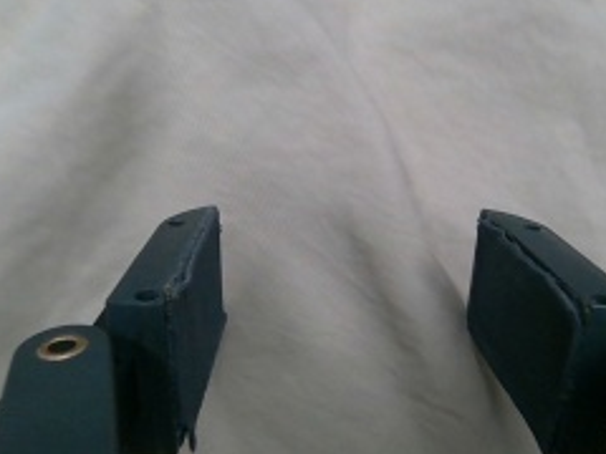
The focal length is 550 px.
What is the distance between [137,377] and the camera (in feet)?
0.242

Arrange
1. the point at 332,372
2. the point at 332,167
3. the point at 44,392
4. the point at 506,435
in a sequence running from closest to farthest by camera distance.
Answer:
the point at 44,392 < the point at 506,435 < the point at 332,372 < the point at 332,167

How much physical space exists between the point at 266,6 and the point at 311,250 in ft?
0.282

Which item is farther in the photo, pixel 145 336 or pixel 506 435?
pixel 506 435

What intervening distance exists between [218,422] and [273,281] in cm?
3.7

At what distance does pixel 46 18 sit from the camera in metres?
0.175

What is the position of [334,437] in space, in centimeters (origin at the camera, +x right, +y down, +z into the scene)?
(0.7, 4.9, 12.7)

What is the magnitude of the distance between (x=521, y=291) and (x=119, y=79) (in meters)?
0.131

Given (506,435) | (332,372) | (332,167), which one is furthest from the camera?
(332,167)

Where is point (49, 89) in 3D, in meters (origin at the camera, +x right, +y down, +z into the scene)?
(-0.074, -0.040, 0.161)

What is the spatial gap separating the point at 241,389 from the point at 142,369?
0.058m

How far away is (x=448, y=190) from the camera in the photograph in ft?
0.510

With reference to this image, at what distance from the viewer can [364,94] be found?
0.166m

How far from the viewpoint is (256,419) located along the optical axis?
0.425 ft

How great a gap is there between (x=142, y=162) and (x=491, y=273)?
0.103m

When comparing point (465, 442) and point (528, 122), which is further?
point (528, 122)

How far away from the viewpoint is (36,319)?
0.463ft

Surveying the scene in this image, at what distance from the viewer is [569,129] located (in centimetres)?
16.2

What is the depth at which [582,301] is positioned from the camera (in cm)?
7.2

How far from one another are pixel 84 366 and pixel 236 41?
13.2 centimetres

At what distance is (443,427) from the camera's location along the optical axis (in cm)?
12.6

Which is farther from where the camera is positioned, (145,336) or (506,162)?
(506,162)

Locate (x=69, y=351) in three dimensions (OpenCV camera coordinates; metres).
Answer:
(-0.029, 0.016, 0.068)
